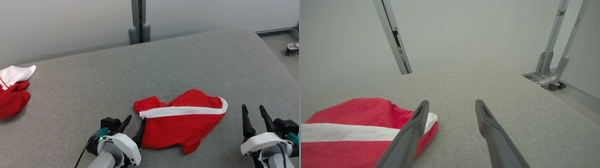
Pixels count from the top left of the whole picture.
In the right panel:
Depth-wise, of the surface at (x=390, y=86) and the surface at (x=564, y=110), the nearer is the surface at (x=564, y=110).
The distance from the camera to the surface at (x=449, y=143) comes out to 173 mm.
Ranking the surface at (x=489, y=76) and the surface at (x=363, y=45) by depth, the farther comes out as the surface at (x=363, y=45).
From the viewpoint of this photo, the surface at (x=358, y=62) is 590 mm away.
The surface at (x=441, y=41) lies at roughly 614 mm from the camera.
